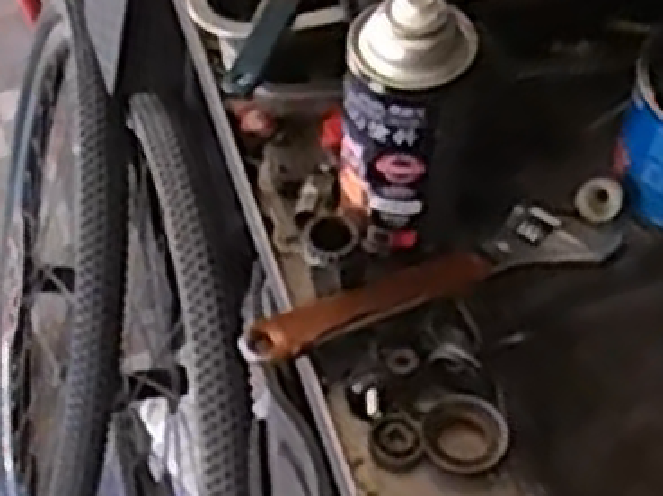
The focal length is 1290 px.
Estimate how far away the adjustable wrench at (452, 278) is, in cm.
72.3
